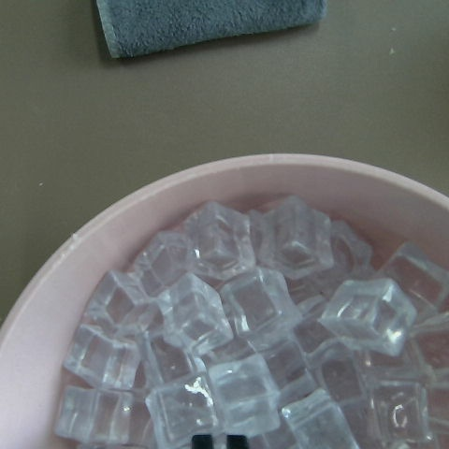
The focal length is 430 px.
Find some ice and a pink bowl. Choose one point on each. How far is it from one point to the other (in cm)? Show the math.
Ice: pixel (369, 313), depth ≈ 16.5 cm
Pink bowl: pixel (392, 210), depth ≈ 14.8 cm
Offset across the image ≈ 3.9 cm
Depth offset = 16.5 - 14.8 = 1.7 cm
Total distance = √(offset across the image² + depth offset²) = √(3.9² + 1.7²) = 4.3 cm
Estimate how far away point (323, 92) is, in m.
0.243
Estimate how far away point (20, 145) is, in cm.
24.4
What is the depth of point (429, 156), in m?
0.239
